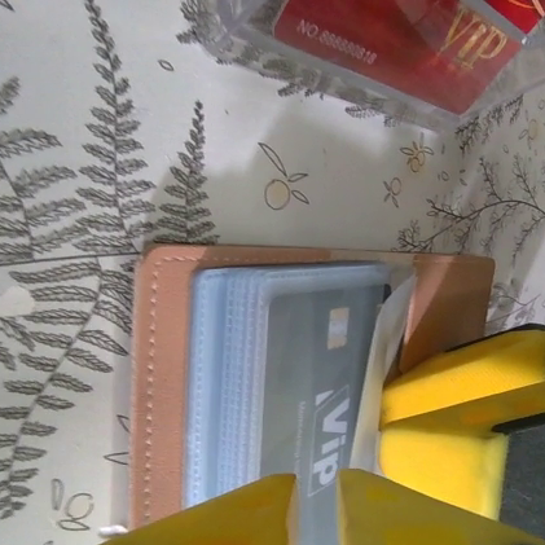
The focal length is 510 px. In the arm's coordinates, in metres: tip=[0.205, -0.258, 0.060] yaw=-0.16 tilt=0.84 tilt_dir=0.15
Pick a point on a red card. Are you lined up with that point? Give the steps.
Red card: at (408, 38)
Spot straight below the gripper: (204, 435)
Offset right in the image: about 0.060 m
Offset up in the image: about 0.095 m
Image right, in the arm's axes = (cos(yaw), sin(yaw)) = (cos(-0.16), sin(-0.16)) = (0.987, -0.159)
Image up, in the arm's axes = (-sin(yaw), cos(yaw)) = (0.159, 0.987)
Move = offset right * image right + offset up * image up = 0.060 * (0.987, -0.159) + 0.095 * (0.159, 0.987) = (0.074, 0.084) m
Target = tip + move = (0.205, -0.258) + (0.074, 0.084) = (0.279, -0.174) m
Length of the move = sqrt(0.074^2 + 0.084^2) = 0.112 m
Lined up (within 0.02 m)? 0.112 >= 0.02, so no
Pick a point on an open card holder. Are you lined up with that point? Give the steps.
Open card holder: at (162, 389)
Spot straight below the gripper: (204, 435)
Offset right in the image: about -0.007 m
Offset up in the image: about 0.013 m
Image right, in the arm's axes = (cos(yaw), sin(yaw)) = (cos(-0.16), sin(-0.16)) = (0.987, -0.159)
Image up, in the arm's axes = (-sin(yaw), cos(yaw)) = (0.159, 0.987)
Move = offset right * image right + offset up * image up = -0.007 * (0.987, -0.159) + 0.013 * (0.159, 0.987) = (-0.005, 0.014) m
Target = tip + move = (0.205, -0.258) + (-0.005, 0.014) = (0.200, -0.244) m
Length of the move = sqrt((-0.005)^2 + 0.014^2) = 0.015 m
Lined up (within 0.02 m)? 0.015 < 0.02, so yes
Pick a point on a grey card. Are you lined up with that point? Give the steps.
Grey card: at (304, 389)
Spot straight below the gripper: (204, 435)
Offset right in the image: about 0.028 m
Offset up in the image: about 0.006 m
Image right, in the arm's axes = (cos(yaw), sin(yaw)) = (cos(-0.16), sin(-0.16)) = (0.987, -0.159)
Image up, in the arm's axes = (-sin(yaw), cos(yaw)) = (0.159, 0.987)
Move = offset right * image right + offset up * image up = 0.028 * (0.987, -0.159) + 0.006 * (0.159, 0.987) = (0.029, 0.001) m
Target = tip + move = (0.205, -0.258) + (0.029, 0.001) = (0.234, -0.257) m
Length of the move = sqrt(0.029^2 + 0.001^2) = 0.029 m
Lined up (within 0.02 m)? 0.029 >= 0.02, so no
